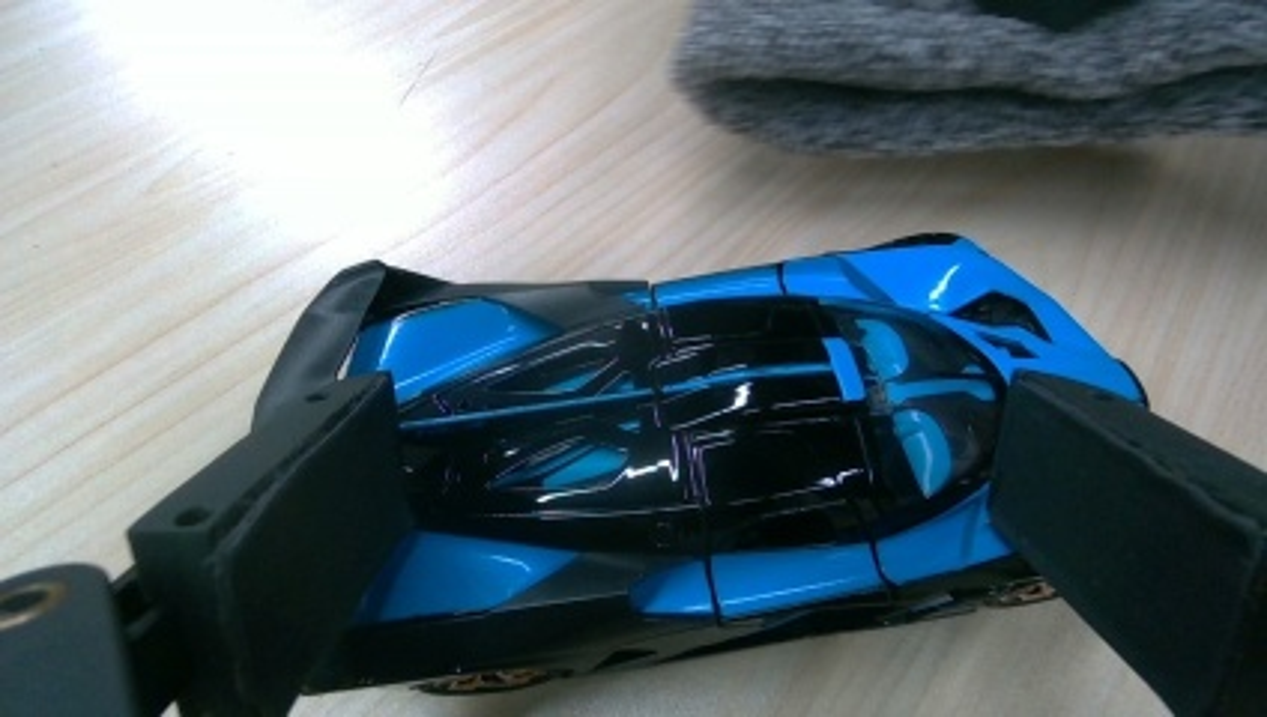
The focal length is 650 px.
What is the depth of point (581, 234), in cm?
16.3
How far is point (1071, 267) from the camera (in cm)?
15.8
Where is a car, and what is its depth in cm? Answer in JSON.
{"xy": [697, 446], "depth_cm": 9.9}
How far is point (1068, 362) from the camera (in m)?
0.103
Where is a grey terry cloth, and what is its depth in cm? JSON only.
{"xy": [826, 76], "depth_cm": 14.2}
